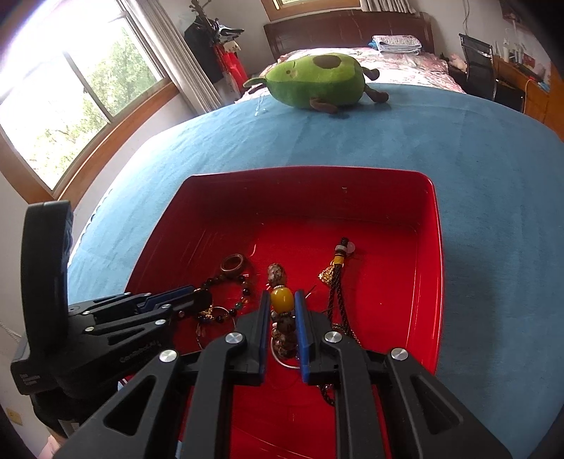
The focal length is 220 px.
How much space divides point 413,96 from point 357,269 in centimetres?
37.7

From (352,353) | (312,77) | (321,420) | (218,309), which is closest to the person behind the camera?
(352,353)

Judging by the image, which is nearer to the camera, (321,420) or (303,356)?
(303,356)

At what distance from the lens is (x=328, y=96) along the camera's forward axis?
0.980 feet

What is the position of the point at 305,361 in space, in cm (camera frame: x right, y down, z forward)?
(0.9, 4.4, 7.1)

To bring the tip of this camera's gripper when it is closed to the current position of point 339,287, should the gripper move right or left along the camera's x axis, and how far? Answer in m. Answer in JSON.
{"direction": "right", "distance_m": 0.047}

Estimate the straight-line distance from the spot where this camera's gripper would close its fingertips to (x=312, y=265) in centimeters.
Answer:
7.6

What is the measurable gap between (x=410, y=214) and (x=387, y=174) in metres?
0.048

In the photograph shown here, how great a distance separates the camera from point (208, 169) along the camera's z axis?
348mm

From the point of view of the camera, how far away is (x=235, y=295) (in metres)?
0.206

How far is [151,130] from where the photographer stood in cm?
129.9

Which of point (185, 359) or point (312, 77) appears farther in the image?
point (312, 77)

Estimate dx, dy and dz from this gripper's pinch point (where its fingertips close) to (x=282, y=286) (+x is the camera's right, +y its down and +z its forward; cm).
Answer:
(0.0, -0.8, 0.5)

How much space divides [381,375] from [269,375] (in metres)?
0.123

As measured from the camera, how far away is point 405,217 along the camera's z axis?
0.561ft

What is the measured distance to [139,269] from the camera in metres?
0.186

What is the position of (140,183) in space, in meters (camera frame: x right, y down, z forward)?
(-0.361, -0.149, 0.458)

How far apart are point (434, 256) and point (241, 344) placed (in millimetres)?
120

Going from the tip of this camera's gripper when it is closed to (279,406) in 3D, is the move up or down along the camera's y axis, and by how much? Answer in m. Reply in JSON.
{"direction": "down", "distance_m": 0.098}

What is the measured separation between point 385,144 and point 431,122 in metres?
0.114

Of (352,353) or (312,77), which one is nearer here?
(352,353)

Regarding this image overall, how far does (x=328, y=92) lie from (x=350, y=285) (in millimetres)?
307

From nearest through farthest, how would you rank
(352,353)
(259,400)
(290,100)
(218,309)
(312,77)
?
(352,353)
(259,400)
(218,309)
(312,77)
(290,100)

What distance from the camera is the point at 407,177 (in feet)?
0.450

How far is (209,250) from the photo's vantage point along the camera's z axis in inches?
9.88

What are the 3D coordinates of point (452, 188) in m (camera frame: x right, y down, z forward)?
(0.191, -0.059, 0.182)

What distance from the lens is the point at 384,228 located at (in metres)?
0.191
